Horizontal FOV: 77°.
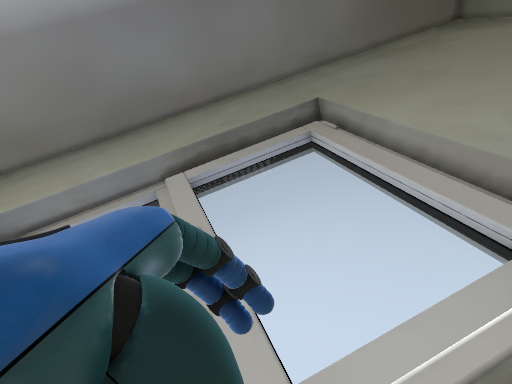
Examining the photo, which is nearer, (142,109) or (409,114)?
(409,114)

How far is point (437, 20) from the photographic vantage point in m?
1.636

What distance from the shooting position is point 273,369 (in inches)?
16.38

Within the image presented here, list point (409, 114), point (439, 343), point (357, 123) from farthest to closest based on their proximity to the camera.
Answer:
point (357, 123)
point (409, 114)
point (439, 343)

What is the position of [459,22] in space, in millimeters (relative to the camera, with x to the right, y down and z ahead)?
(1016, -846, 1596)

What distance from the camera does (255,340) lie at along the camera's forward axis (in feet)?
1.498

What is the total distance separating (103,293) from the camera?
7.0 centimetres

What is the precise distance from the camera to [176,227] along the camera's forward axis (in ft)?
0.415

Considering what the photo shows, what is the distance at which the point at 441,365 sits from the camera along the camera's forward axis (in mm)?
262

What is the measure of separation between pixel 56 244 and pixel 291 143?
991mm

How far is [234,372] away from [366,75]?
1284 mm

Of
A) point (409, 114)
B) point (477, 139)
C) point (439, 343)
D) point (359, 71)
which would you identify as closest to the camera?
point (439, 343)

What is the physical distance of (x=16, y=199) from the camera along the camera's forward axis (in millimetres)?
953

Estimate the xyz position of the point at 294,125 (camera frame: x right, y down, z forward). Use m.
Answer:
(0.136, -0.234, 1.126)

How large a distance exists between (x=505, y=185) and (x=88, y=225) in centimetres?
73.0

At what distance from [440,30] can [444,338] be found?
1633mm

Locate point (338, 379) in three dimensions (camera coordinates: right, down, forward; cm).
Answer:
(10.0, 22.7, 38.8)

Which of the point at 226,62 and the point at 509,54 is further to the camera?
the point at 226,62

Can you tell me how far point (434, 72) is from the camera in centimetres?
105.4

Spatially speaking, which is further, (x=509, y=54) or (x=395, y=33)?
(x=395, y=33)

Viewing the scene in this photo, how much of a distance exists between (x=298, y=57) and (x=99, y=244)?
4.959 ft

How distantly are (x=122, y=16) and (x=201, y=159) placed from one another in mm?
601

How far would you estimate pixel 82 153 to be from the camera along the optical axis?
1.191 metres
